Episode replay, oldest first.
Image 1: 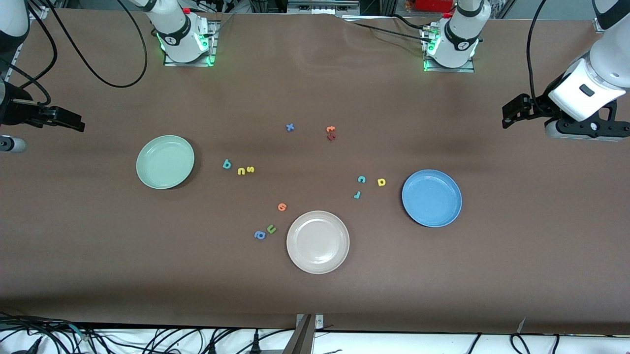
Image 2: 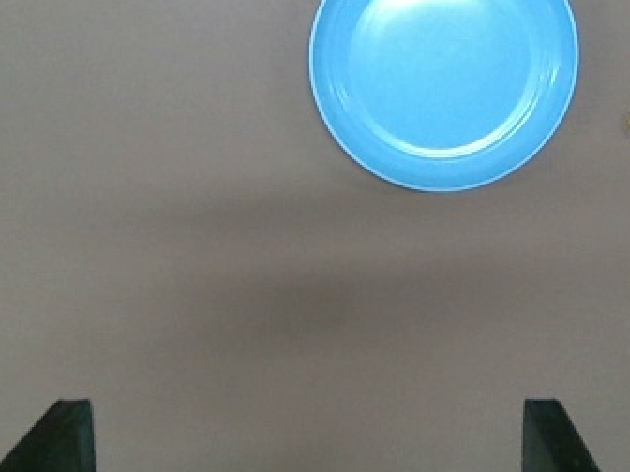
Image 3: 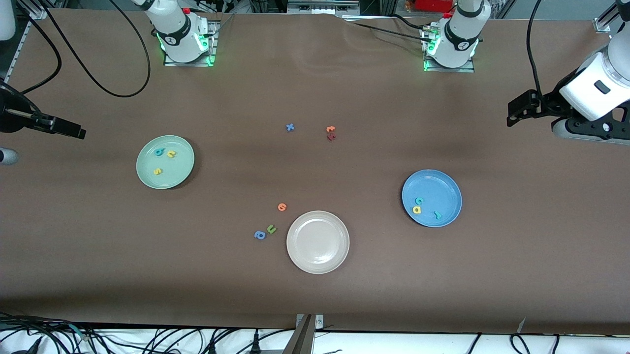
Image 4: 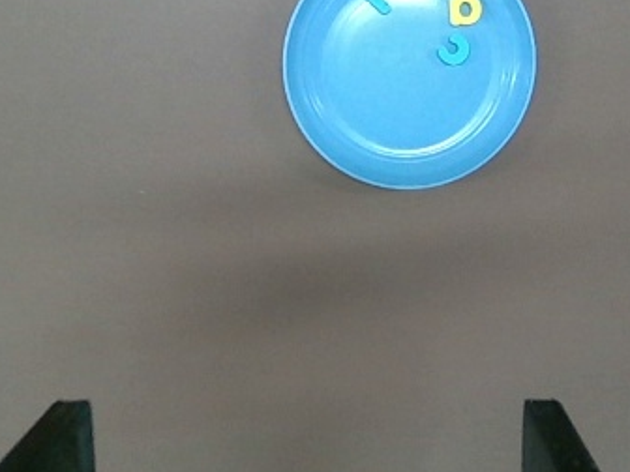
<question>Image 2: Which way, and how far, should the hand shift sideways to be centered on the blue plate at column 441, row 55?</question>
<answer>About 74 mm right, I think.</answer>
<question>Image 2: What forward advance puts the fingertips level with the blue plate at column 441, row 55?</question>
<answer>394 mm ahead.</answer>
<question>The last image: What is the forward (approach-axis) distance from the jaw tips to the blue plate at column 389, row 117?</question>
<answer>430 mm or so.</answer>
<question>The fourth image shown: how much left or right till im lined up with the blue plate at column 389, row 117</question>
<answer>Probably 36 mm right.</answer>
